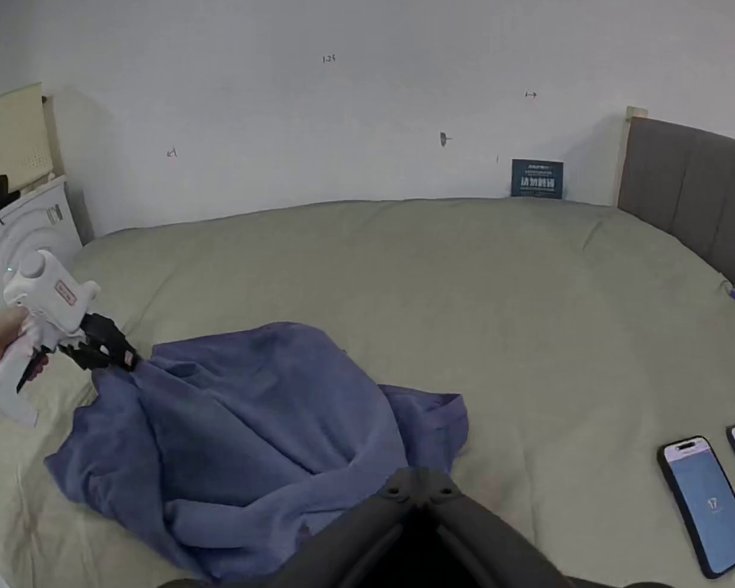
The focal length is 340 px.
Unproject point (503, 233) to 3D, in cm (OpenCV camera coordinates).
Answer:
(29.2, -13.7, 69.3)

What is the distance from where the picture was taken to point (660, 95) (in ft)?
2.34

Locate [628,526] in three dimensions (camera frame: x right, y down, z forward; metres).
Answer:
(0.210, 0.193, 0.176)

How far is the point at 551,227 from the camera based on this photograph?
70.6 cm

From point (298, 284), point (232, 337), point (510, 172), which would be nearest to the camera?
point (232, 337)

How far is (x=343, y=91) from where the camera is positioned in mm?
932

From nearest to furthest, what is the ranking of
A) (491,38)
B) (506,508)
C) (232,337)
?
(506,508) → (232,337) → (491,38)

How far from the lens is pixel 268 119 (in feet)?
3.28

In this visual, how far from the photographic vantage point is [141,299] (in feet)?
2.05

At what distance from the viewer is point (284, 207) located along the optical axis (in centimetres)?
114.6

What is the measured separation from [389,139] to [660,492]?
3.476 ft

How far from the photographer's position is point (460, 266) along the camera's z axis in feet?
1.90

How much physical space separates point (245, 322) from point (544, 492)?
450mm

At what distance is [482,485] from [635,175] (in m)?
0.97

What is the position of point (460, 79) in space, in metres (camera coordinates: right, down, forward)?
(0.249, -0.651, 0.864)

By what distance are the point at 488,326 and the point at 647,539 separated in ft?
1.04

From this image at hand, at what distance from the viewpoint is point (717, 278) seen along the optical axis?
393 mm

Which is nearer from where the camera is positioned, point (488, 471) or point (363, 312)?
point (488, 471)

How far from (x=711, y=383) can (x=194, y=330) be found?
0.74 metres

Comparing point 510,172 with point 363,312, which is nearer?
point 363,312

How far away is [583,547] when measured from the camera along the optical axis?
17.6 cm

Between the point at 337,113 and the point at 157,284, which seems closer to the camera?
the point at 157,284

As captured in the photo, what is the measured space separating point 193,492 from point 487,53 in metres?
1.16
